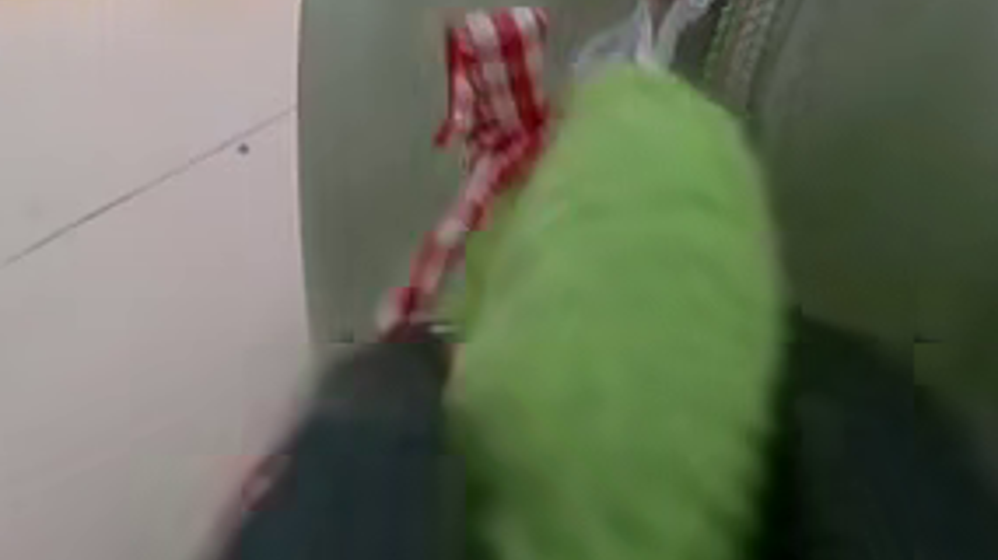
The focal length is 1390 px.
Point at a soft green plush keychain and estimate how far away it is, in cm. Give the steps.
Position in the image: (614, 442)
Edge pixels: (453, 433), (764, 459)
Size in the image = √((764 − 453)² + (459 − 433)²) = 312 px
Real size ≈ 1.7 cm
Depth = focal length × real size / size in the image = 1390 × 1.7 / 312 = 7.6 cm
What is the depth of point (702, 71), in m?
0.11
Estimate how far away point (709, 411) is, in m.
0.07
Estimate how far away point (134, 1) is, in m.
0.41
